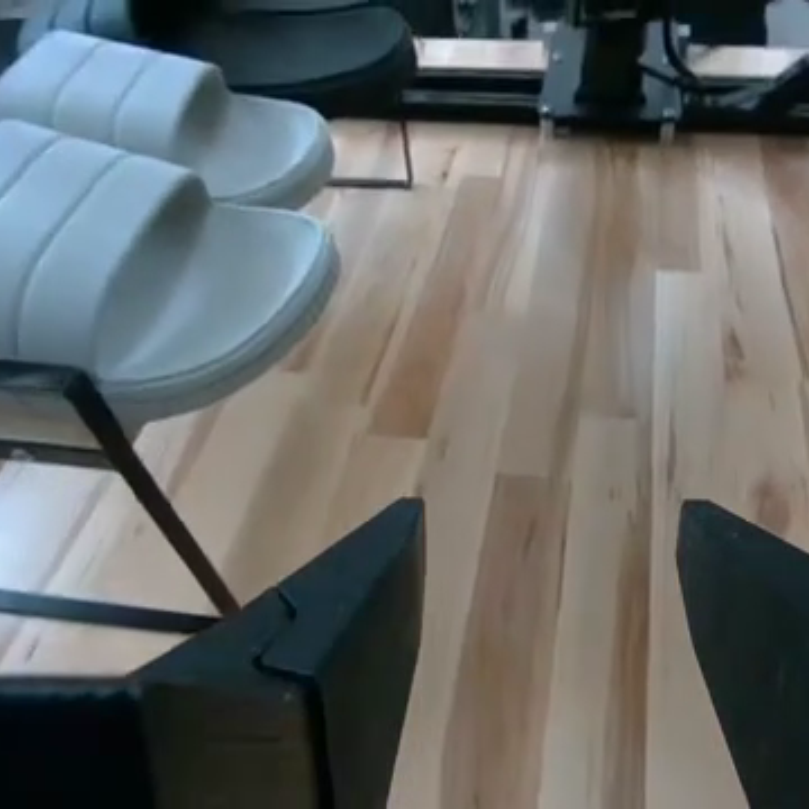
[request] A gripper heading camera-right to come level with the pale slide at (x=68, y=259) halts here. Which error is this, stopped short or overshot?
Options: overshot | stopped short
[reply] overshot
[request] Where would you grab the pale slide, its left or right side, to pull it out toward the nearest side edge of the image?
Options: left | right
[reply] left
